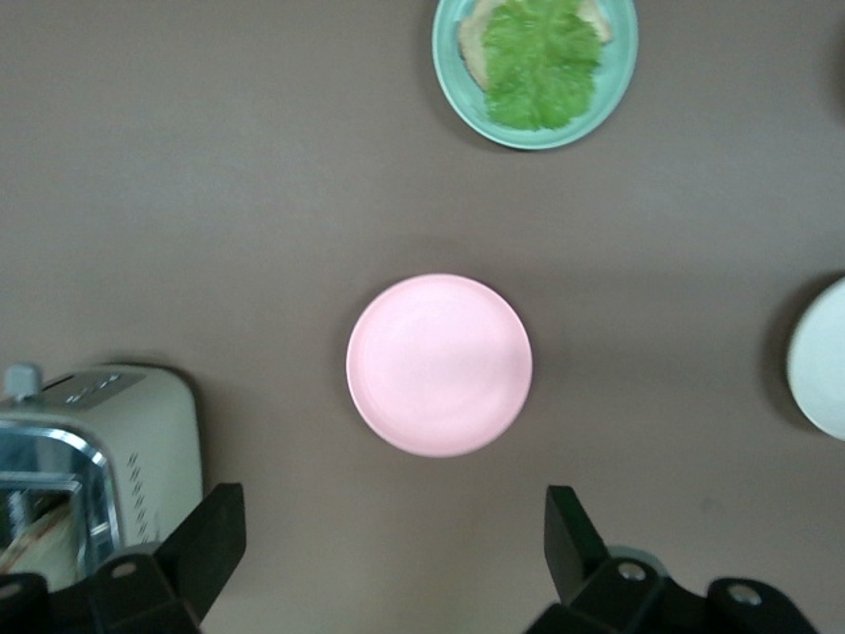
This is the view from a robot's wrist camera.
- what sideways move puts the gripper in line with the pink plate @ (x=440, y=365)?
- Close to 2.5 cm to the right.
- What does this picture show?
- A robot gripper is above a grey-brown surface with a pink plate, a toaster, a turquoise plate of bread and lettuce, and part of a white dish.
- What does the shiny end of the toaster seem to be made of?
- Shiny metal
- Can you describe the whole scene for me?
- An empty pink plate sits in the middle of a plain grey-brown surface, with a turquoise plate holding bread and lettuce above it. A pale toaster with a shiny metal end is at the lower left, and a white round dish is cut off at the right edge. Two black gripper fingers reach in from the bottom.
